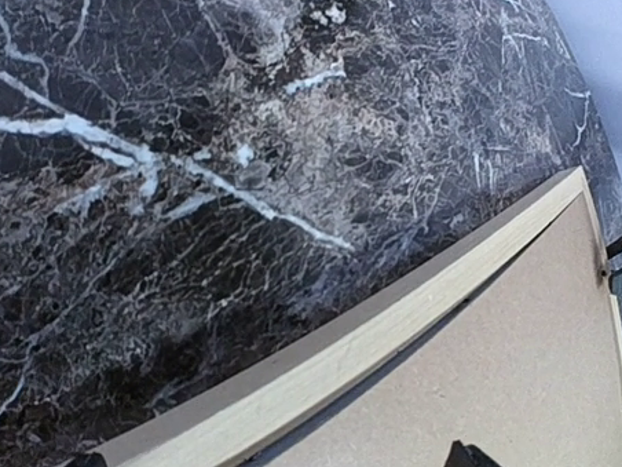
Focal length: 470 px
Q: So how far away from us is the surface at <134, 97> in this picture?
1: 10.6 inches
2: 6.1 inches
3: 31.9 inches
4: 18.4 inches
A: 2
Q: Who is nearer to the camera, the surface at <255, 19> or the surface at <358, 72>?
1: the surface at <255, 19>
2: the surface at <358, 72>
A: 1
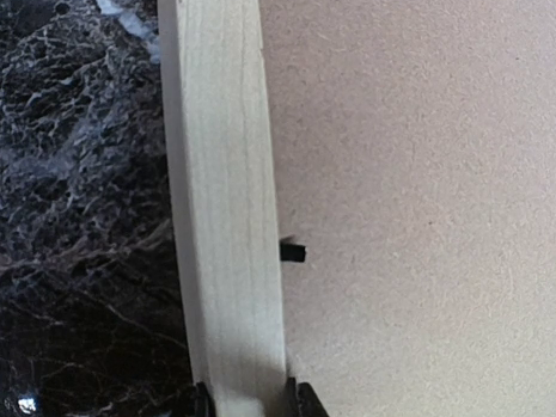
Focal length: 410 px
Q: So how far away from us is the surface at <447, 5> in this picture?
1: 9.1 inches
2: 4.9 inches
A: 2
Q: Who is nearer to the camera, the surface at <353, 2> or the surface at <238, 109>?
1: the surface at <238, 109>
2: the surface at <353, 2>
A: 1
